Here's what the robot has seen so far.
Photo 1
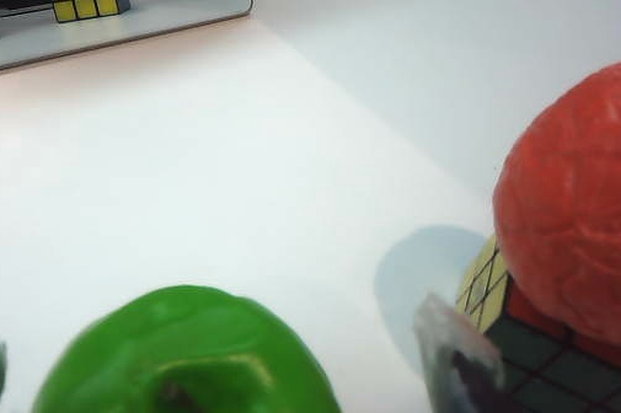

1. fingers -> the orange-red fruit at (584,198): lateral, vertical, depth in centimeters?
8 cm right, 0 cm up, 4 cm forward
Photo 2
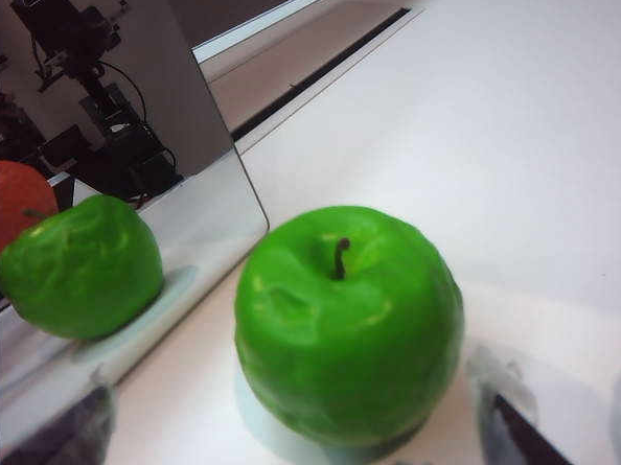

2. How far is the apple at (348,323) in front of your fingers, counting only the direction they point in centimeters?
4 cm
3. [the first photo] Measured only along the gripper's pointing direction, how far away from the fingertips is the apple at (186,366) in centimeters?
2 cm
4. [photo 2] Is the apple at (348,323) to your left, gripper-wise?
no
